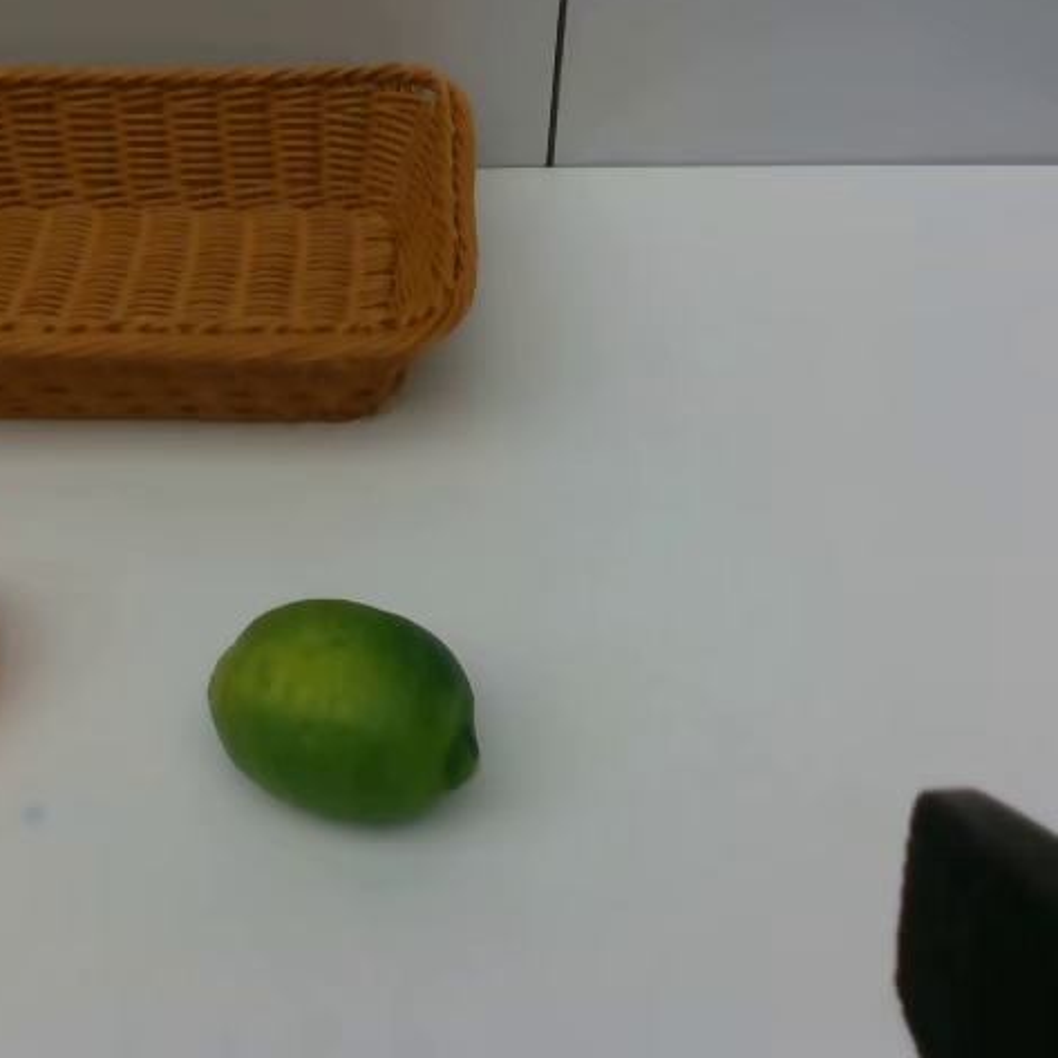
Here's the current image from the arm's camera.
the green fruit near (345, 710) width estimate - 8.4 centimeters
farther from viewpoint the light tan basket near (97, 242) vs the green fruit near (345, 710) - the light tan basket
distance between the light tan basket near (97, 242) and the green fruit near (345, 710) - 33.1 centimeters
